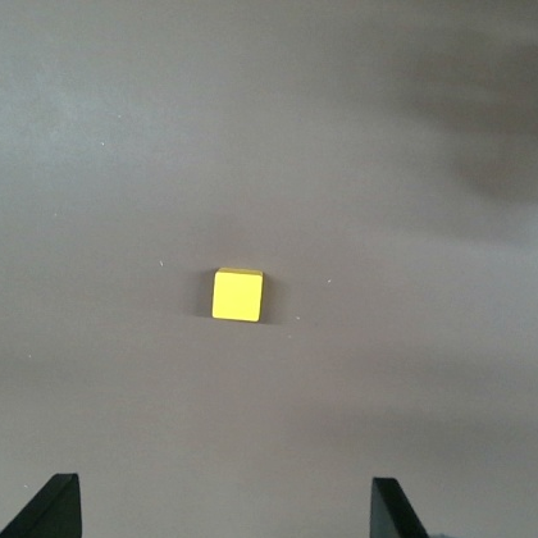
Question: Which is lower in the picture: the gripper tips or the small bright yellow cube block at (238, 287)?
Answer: the gripper tips

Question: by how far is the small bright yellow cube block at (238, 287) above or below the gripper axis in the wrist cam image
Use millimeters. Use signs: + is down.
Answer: -41

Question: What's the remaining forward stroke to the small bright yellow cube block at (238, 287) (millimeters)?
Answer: 363

